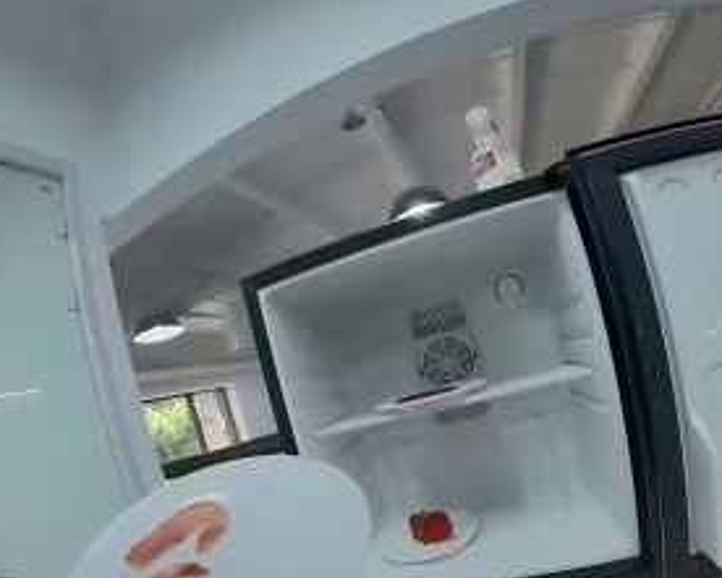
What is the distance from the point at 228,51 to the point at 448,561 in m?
1.983

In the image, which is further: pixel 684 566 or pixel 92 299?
pixel 92 299

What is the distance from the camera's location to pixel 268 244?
4.083m

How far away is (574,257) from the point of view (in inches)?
15.82

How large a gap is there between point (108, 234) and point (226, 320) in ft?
8.331

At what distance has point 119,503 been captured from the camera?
1.234 metres

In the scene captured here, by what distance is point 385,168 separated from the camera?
163.33 inches

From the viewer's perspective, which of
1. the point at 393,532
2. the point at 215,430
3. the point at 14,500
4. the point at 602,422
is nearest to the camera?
the point at 602,422

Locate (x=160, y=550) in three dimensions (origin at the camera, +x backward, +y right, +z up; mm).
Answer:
(-154, -102, -124)

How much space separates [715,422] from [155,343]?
168.52 inches

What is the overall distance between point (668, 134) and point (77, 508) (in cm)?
175.0

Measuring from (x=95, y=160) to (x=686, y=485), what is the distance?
234.5 centimetres

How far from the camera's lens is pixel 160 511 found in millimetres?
184

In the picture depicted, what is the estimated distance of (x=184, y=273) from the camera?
3868 millimetres

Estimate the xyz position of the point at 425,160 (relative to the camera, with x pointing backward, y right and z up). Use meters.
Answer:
(-4.308, 0.670, 1.380)

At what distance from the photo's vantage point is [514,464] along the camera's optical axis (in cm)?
55.7

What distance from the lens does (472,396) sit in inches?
17.17

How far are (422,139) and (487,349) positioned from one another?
12.379 feet

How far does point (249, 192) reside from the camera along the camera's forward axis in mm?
3610

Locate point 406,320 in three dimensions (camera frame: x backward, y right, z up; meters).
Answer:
(-0.649, 0.075, -0.050)

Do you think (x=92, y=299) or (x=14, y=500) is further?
(x=92, y=299)

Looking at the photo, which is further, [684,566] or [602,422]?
[602,422]

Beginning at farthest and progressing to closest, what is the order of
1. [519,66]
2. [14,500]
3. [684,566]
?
[519,66], [14,500], [684,566]
